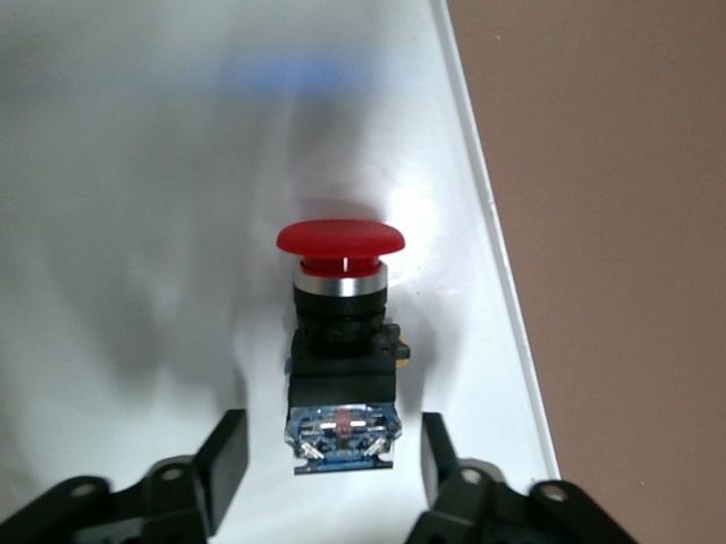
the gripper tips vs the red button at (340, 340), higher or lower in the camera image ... Lower.
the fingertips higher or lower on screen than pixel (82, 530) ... Higher.
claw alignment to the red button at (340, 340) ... 0 centimeters to the right and 4 centimeters up.
